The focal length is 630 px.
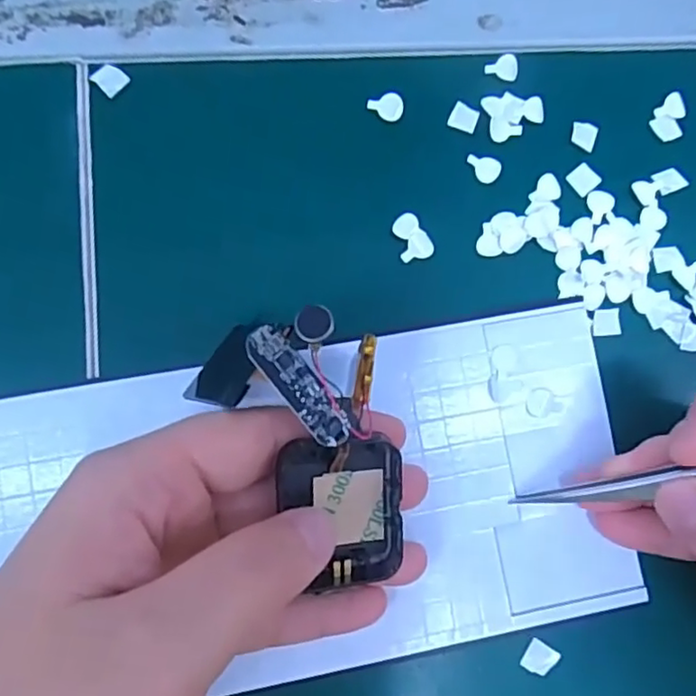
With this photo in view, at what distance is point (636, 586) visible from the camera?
0.660ft

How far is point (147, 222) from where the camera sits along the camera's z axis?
0.203 m

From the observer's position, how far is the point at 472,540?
0.196 meters

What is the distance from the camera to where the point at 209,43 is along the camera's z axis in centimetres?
21.0

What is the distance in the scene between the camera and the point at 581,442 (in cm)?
20.5

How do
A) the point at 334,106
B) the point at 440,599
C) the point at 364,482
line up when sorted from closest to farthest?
the point at 364,482 < the point at 440,599 < the point at 334,106

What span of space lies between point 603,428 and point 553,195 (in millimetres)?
79

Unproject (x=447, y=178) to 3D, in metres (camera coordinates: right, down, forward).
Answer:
(0.033, -0.056, 0.211)

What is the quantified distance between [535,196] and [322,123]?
0.247ft

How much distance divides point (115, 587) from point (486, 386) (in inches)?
4.80

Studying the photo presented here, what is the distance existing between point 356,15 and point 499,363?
12.7 cm

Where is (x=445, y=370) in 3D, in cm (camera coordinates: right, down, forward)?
(3.1, 0.7, 20.0)

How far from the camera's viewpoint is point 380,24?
0.215 metres

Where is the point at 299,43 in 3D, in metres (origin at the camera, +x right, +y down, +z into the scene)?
(-0.016, -0.102, 0.212)

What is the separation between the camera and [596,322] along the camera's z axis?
0.687 ft

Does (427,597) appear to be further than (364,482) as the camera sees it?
Yes

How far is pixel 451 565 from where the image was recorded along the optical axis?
0.635 feet

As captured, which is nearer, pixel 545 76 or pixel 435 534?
pixel 435 534

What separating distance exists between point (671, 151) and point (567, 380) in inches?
3.52

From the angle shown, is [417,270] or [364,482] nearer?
[364,482]

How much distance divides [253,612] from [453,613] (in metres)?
0.082

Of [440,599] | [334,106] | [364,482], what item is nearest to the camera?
[364,482]

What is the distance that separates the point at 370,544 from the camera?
174mm
